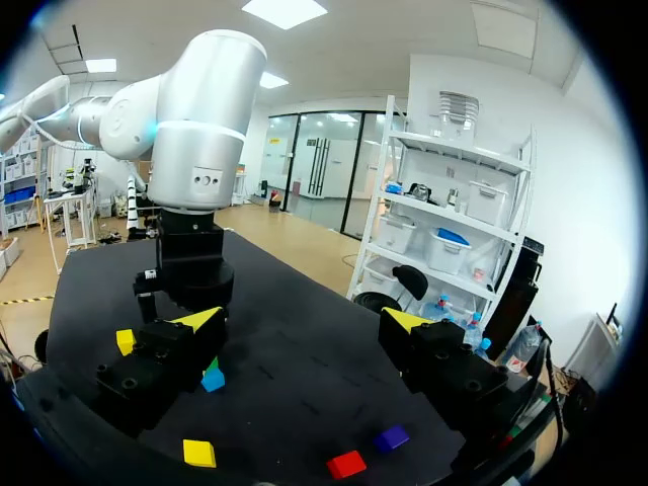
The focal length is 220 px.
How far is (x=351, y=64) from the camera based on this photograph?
7.442ft

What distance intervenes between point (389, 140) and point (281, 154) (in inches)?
137.22

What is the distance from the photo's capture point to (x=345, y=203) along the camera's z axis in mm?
3675

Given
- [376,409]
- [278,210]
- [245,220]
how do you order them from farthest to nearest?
1. [278,210]
2. [245,220]
3. [376,409]

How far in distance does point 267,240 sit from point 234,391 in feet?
9.006

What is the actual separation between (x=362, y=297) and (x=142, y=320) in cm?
118.8

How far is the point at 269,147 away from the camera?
470.7 centimetres

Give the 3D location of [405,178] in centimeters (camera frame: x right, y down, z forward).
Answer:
(88.9, -51.8, 177.6)

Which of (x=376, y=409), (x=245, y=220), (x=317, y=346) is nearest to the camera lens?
(x=376, y=409)

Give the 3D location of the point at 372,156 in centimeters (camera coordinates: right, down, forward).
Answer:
(103.1, -127.9, 320.8)

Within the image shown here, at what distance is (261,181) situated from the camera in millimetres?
4992

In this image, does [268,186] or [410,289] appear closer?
[410,289]

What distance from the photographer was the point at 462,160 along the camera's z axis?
1376 mm

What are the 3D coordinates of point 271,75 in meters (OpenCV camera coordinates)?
(-0.646, -2.813, 2.959)

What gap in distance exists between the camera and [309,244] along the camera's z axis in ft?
9.953

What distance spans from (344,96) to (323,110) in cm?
52.8

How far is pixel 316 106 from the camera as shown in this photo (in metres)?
3.719

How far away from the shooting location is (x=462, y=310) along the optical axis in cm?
114.7

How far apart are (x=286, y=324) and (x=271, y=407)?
188mm

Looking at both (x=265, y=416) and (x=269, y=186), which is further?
(x=269, y=186)

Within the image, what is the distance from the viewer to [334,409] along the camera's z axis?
8.80 inches

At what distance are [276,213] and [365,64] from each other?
10.684 feet

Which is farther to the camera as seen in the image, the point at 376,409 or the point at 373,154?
the point at 373,154
